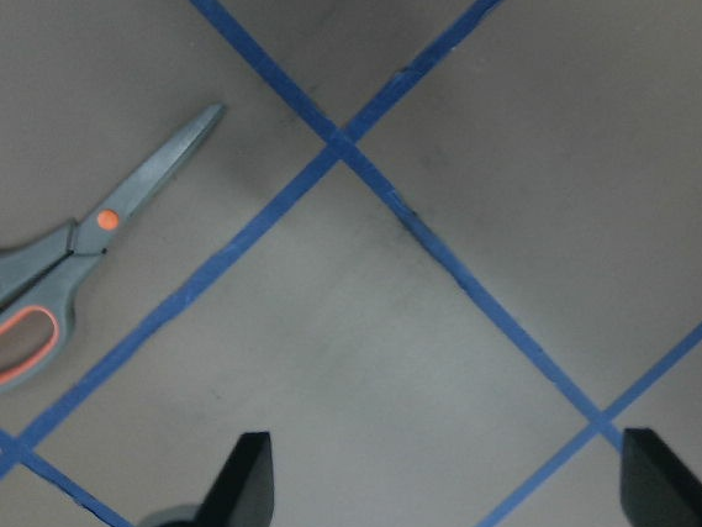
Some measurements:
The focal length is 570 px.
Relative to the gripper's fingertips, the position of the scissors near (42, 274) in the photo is higher.
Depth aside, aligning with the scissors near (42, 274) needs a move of 193 mm left and 26 mm up.
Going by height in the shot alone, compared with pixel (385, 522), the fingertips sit higher.
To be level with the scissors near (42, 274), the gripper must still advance 132 mm.
